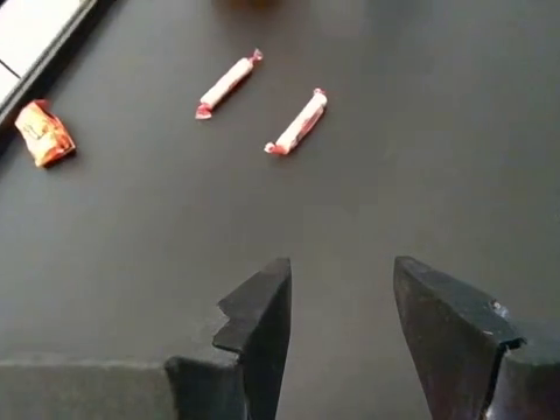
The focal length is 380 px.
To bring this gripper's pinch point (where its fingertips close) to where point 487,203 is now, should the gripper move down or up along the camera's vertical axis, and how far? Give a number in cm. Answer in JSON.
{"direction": "up", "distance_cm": 2.5}

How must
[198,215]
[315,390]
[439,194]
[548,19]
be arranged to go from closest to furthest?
1. [315,390]
2. [439,194]
3. [198,215]
4. [548,19]

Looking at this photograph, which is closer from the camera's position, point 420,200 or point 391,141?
point 420,200

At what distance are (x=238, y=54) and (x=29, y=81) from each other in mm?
217

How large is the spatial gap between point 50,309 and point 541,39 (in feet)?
1.557

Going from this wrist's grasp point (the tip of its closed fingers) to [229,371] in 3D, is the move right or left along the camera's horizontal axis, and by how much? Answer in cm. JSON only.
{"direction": "left", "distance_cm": 2.5}

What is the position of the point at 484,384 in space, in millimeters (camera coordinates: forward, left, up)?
(59, -34, -29)

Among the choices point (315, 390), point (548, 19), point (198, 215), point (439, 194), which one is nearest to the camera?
point (315, 390)

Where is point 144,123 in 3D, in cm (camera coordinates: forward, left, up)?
(37.0, 12.9, 8.3)

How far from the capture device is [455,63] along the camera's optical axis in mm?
338

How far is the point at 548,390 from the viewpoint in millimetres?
45

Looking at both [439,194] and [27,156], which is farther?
[27,156]

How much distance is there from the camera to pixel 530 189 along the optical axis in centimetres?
26.1

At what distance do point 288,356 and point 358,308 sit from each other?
0.054m

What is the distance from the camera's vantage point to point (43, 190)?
13.68 inches

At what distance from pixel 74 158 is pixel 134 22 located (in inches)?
8.08

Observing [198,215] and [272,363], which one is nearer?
[272,363]

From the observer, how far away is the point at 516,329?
6.1 cm

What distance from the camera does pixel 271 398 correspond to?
83mm

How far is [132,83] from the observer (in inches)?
15.94

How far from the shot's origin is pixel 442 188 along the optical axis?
10.83 inches

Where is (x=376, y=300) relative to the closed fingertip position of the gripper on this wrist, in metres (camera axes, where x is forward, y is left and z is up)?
(0.134, -0.045, -0.039)

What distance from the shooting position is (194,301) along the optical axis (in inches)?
10.48

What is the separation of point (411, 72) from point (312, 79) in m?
0.092

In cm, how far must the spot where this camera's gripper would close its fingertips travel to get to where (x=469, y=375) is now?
4.8

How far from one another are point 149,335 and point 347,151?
0.201 m

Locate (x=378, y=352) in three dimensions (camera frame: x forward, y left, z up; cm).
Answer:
(22.6, -6.0, -8.7)
